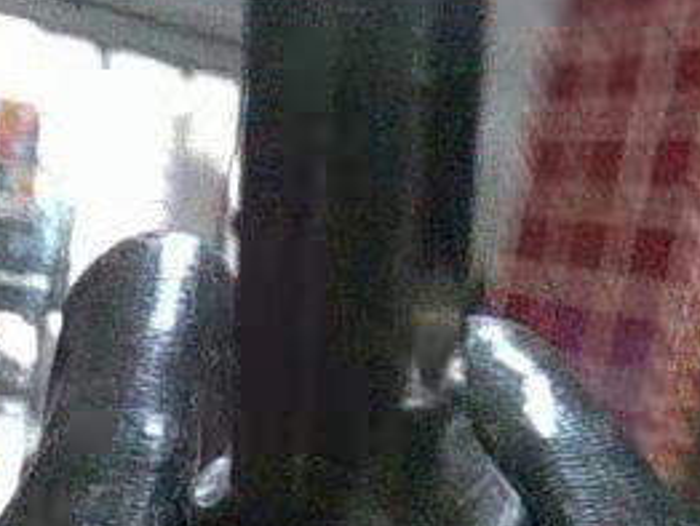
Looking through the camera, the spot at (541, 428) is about 7.2 centimeters away.
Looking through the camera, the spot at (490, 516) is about 6.2 centimeters away.
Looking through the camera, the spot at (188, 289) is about 8.5 centimeters away.
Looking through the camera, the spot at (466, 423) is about 6.4 centimeters away.
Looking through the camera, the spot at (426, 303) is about 5.8 centimeters away.
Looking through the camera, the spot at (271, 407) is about 6.0 centimeters away.
